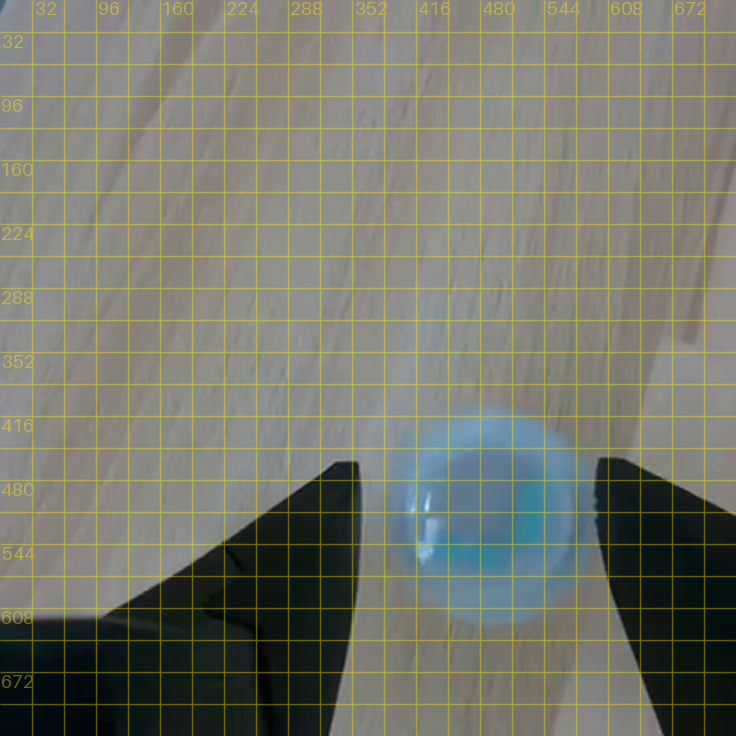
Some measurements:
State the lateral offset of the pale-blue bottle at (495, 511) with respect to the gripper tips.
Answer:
Close to 0.8 cm right.
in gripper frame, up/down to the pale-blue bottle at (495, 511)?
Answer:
Target offset 2.6 cm down.
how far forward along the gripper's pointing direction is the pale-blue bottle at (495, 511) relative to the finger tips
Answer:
Still 3.6 cm.
